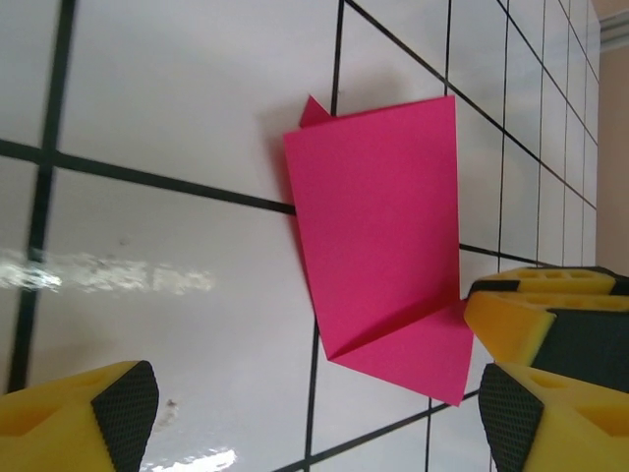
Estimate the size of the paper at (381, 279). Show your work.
Actual size ≈ 12.7 cm
Edge pixels: (368, 111), (389, 380)
Size in the image = √((389 - 368)² + (380 - 111)²) = 270 px
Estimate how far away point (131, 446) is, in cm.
8.4
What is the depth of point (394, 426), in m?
0.201
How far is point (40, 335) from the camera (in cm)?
9.4
